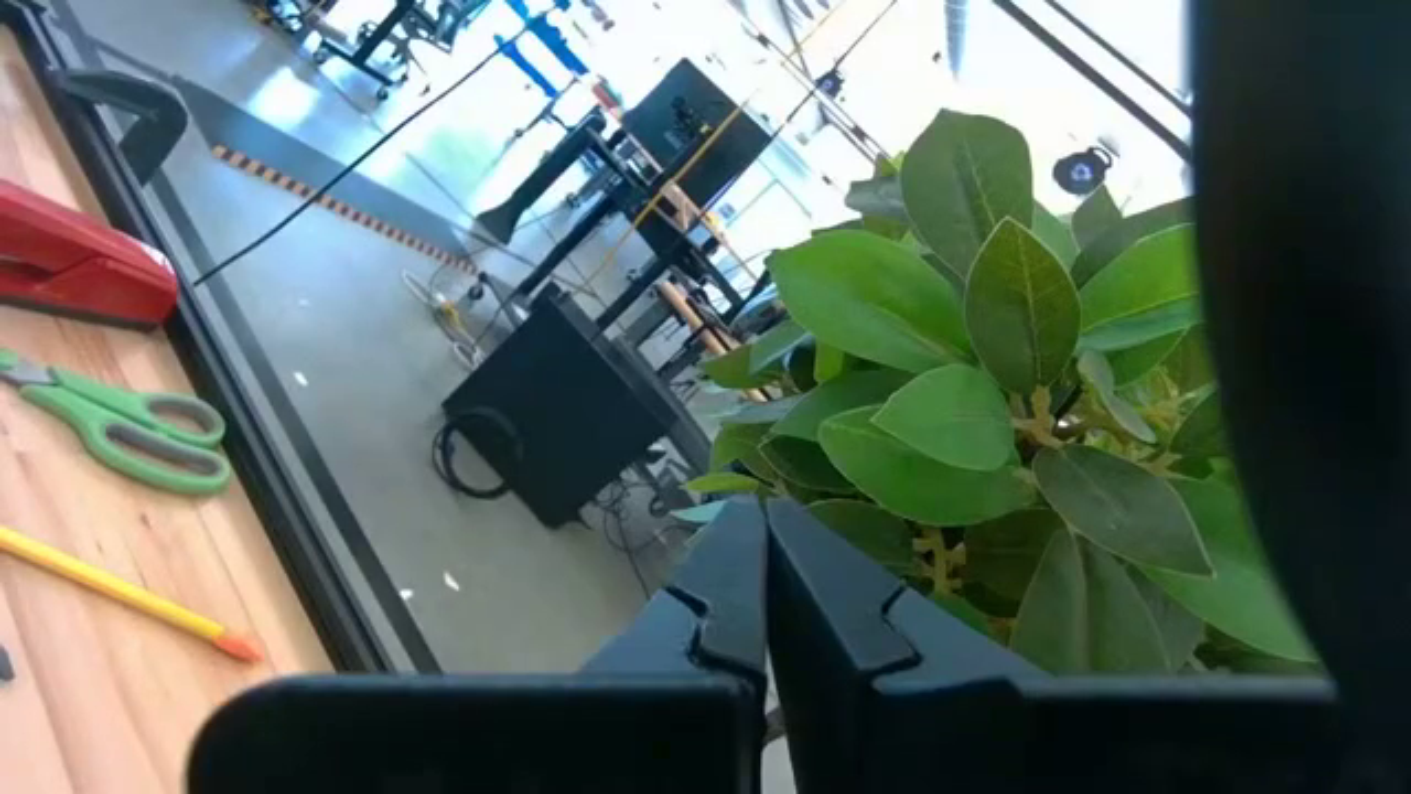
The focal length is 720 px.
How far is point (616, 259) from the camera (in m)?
3.511
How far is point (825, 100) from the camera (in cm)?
368.4
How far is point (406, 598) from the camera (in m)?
1.722
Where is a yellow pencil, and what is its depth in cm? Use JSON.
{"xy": [124, 592], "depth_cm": 33.5}
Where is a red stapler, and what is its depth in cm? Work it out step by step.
Pixel: (80, 272)
Opposite edges: (70, 313), (93, 221)
Size in the image = √((93 - 70)² + (313 - 221)²) = 95 px
True size ≈ 5.7 cm
Depth = focal length × true size / size in the image = 720 × 5.7 / 95 = 43.2 cm
